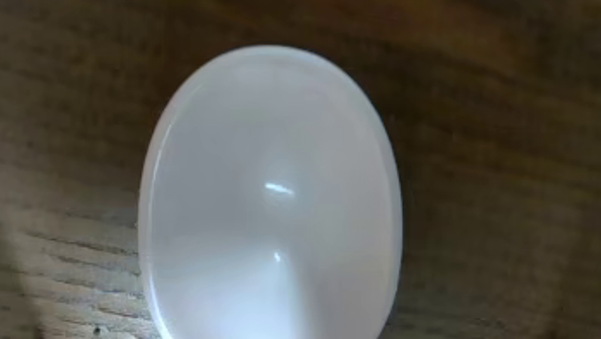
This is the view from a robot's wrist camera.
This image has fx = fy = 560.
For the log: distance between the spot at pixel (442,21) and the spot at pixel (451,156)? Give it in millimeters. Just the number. 17
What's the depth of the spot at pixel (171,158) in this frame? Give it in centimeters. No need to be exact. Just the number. 7
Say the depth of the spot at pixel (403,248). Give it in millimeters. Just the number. 78
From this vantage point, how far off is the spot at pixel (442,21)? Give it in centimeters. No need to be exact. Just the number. 7
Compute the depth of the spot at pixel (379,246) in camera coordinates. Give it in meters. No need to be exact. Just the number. 0.07
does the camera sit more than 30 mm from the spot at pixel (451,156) yes
